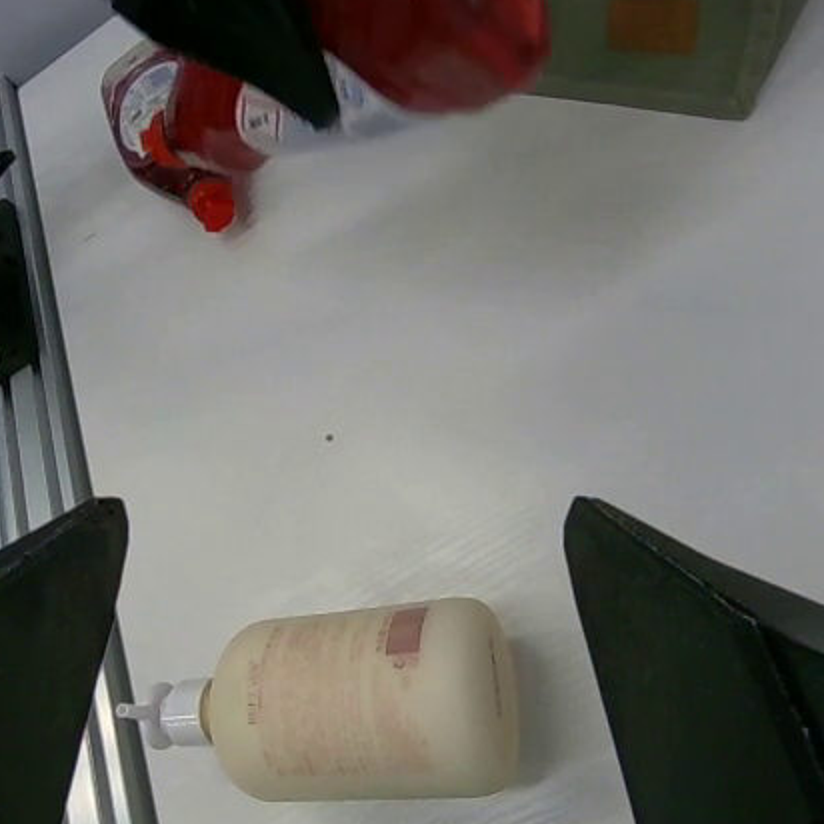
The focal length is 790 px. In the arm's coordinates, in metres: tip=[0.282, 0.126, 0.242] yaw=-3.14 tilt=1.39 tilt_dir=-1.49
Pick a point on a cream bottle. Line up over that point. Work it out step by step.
Cream bottle: pixel (373, 703)
Going straight down, the gripper lands at: (561, 697)
Offset right in the picture ≈ -0.058 m
Offset up in the picture ≈ -0.008 m
Picture right, in the arm's axes = (cos(yaw), sin(yaw)) = (cos(-3.14), sin(-3.14)) = (-1.000, -0.002)
Picture up, in the arm's axes = (-sin(yaw), cos(yaw)) = (0.002, -1.000)
Move = offset right · picture right + offset up · picture up = -0.058 · (-1.000, -0.002) + (-0.008) · (0.002, -1.000) = (0.058, 0.008) m
Target = tip + move = (0.282, 0.126) + (0.058, 0.008) = (0.340, 0.134) m
Length of the move = √(0.058² + 0.008²) = 0.059 m
Lined up before the move (within 0.02 m)? 0.059 ≥ 0.02, so no
